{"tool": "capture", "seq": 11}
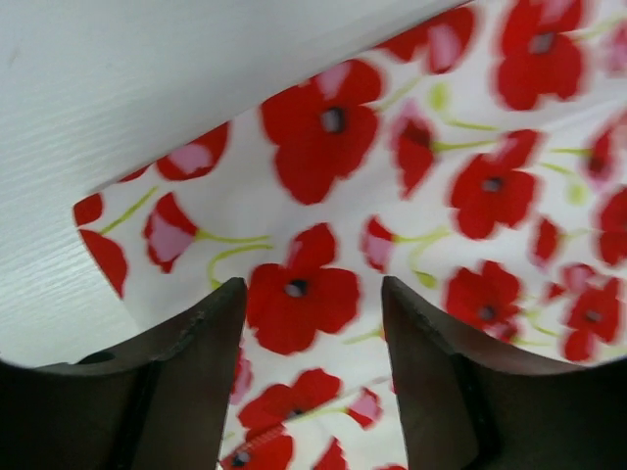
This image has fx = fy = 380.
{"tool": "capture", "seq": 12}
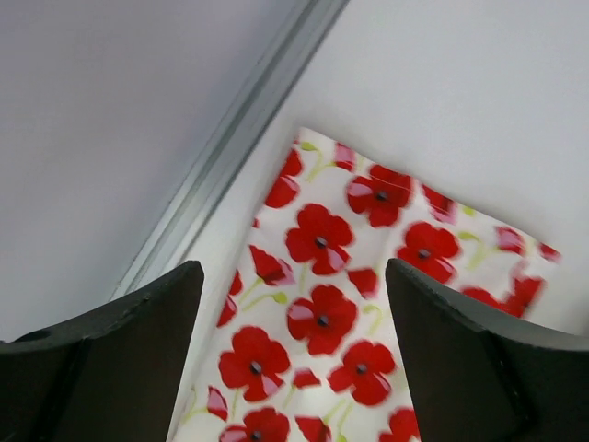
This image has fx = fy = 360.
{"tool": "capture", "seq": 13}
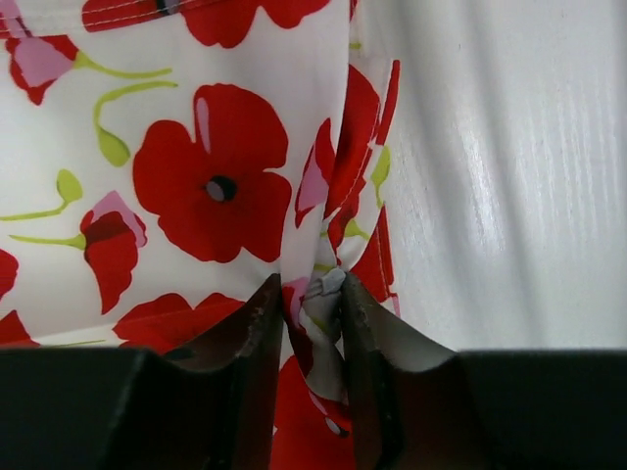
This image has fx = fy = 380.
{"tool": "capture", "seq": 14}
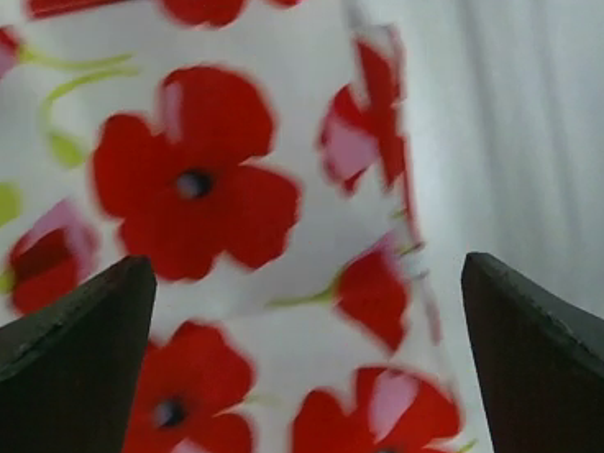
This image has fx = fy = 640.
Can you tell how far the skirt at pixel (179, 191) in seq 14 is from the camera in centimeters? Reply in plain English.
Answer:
The camera depth at the skirt at pixel (179, 191) in seq 14 is 20.6 centimeters.
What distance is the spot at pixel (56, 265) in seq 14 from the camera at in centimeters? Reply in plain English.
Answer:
The distance between the lens and the spot at pixel (56, 265) in seq 14 is 20.3 centimeters.
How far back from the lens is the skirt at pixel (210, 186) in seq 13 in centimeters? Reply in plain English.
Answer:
The distance between the lens and the skirt at pixel (210, 186) in seq 13 is 14.9 centimeters.
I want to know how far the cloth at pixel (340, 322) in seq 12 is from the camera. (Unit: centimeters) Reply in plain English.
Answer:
Seen from the camera, the cloth at pixel (340, 322) in seq 12 lies at a depth of 31.9 centimeters.
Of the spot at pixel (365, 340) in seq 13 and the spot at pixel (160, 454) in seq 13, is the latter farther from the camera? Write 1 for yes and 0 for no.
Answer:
0
